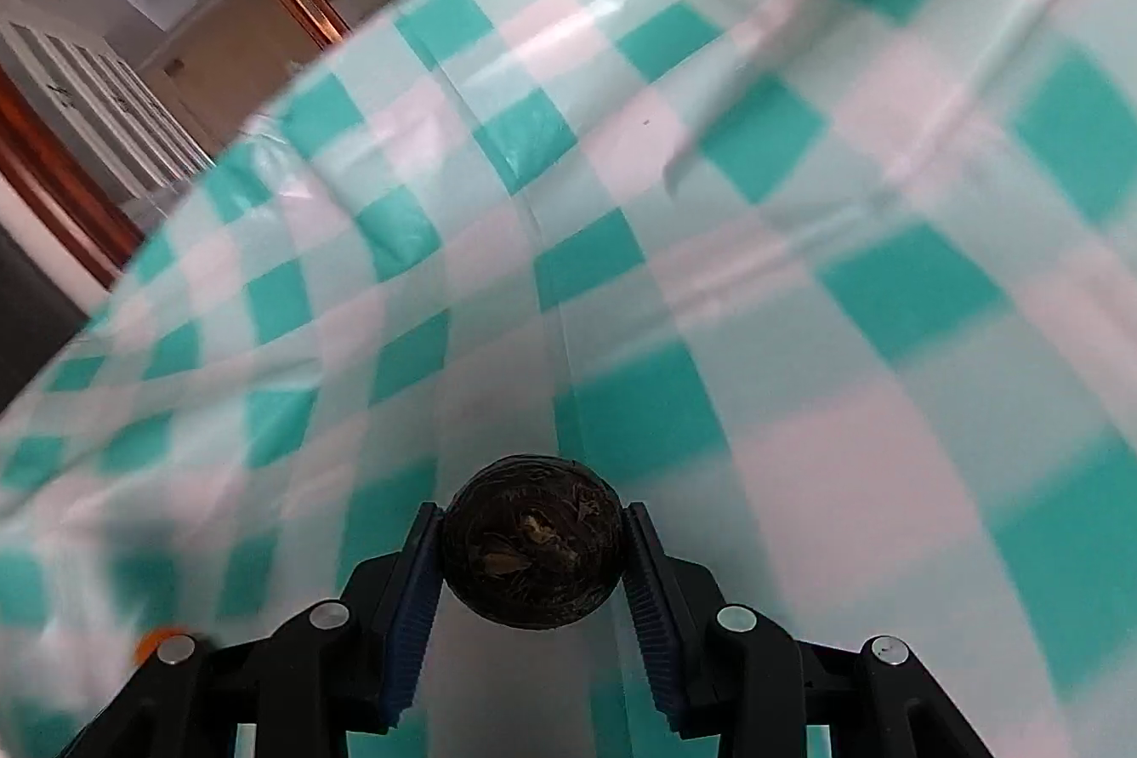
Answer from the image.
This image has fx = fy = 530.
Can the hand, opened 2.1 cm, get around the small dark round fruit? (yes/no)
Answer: no
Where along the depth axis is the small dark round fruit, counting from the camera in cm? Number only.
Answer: 10.5
